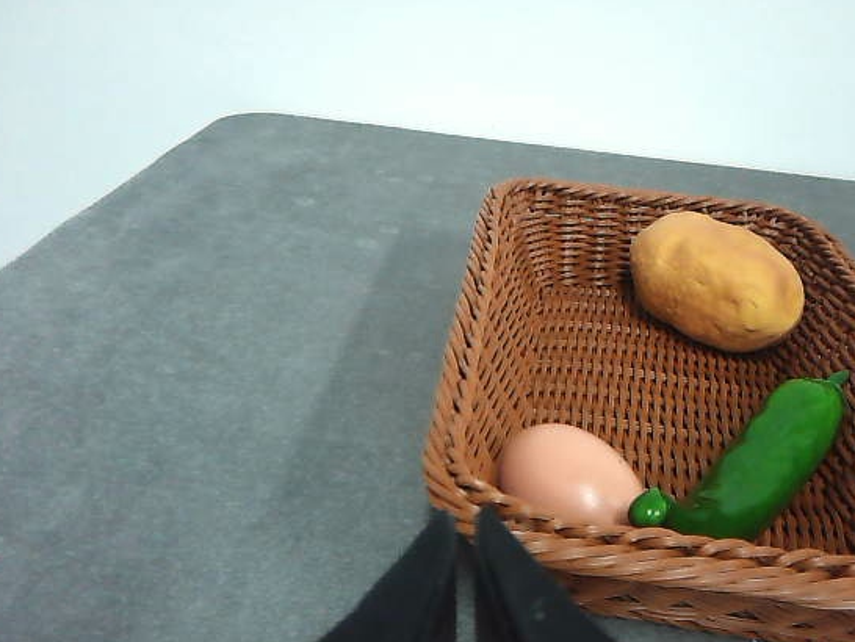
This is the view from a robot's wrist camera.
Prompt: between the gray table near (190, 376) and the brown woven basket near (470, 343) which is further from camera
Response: The gray table

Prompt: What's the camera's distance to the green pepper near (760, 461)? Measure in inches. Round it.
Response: 11 in

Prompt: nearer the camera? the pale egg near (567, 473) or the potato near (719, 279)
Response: The pale egg

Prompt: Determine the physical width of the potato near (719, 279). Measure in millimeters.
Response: 64 mm

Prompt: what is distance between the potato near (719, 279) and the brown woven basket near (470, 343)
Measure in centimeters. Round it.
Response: 15 cm

